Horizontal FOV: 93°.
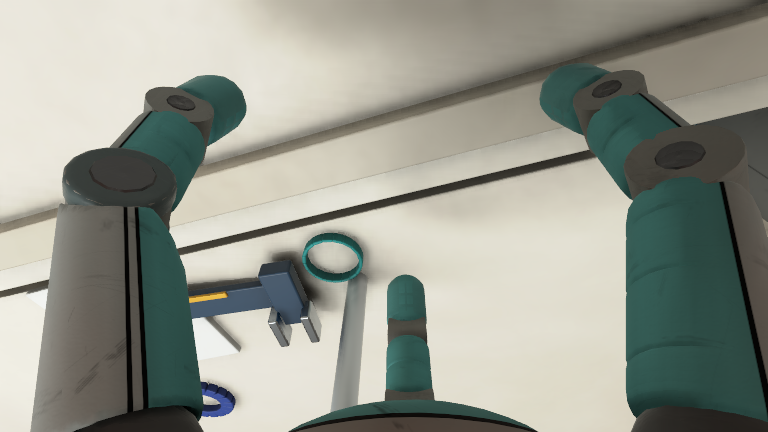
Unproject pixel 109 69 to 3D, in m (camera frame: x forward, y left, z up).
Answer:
(0.205, 0.152, 0.081)

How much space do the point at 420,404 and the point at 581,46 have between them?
213mm

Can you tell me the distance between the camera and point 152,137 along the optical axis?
0.328 feet

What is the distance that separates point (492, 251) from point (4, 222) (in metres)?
0.37

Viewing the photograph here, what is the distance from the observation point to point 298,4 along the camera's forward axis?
0.18 meters

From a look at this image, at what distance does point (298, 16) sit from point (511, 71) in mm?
115

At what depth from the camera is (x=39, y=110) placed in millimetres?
220

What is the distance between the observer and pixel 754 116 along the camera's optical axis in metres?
0.55

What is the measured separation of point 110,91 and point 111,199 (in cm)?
17.8

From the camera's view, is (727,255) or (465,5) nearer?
(727,255)

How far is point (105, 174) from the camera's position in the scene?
0.08m

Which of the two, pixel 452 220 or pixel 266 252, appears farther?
pixel 266 252

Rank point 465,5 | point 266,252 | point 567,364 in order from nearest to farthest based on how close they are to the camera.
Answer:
point 465,5 < point 266,252 < point 567,364

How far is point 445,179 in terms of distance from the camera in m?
0.24

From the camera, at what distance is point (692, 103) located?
20.8 cm

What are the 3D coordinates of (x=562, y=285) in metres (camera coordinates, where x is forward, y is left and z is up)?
(0.302, -0.146, -0.057)

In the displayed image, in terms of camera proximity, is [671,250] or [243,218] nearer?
[671,250]

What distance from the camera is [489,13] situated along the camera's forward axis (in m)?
0.18

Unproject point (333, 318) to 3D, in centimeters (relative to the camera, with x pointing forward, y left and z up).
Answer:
(33.6, 4.6, -9.3)

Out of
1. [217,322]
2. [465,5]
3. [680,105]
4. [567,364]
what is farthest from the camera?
[567,364]

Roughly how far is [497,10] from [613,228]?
175 mm

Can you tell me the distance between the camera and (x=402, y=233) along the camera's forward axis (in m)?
0.27

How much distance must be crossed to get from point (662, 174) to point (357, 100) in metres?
0.16
